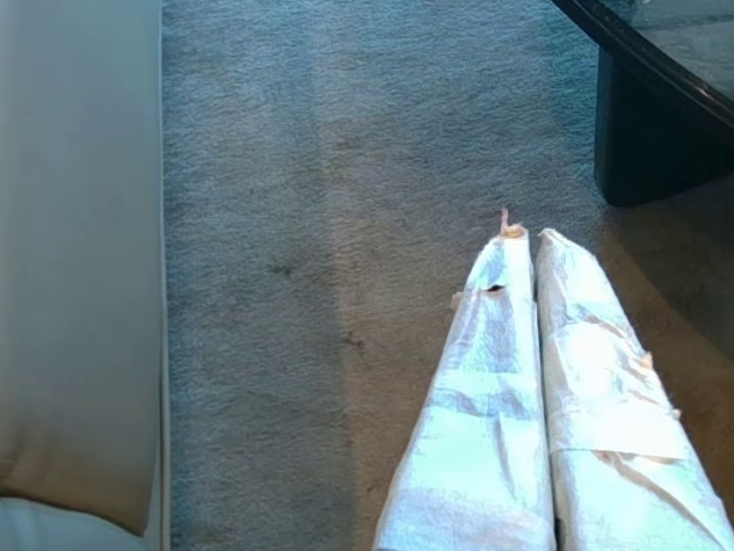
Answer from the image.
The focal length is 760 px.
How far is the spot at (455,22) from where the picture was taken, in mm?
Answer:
around 940 mm
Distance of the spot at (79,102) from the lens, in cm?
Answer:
around 49.3 cm
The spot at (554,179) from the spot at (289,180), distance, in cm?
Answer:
around 29.6 cm
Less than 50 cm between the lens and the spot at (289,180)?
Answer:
no
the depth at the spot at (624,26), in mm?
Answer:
around 346 mm
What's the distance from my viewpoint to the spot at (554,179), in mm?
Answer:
around 825 mm
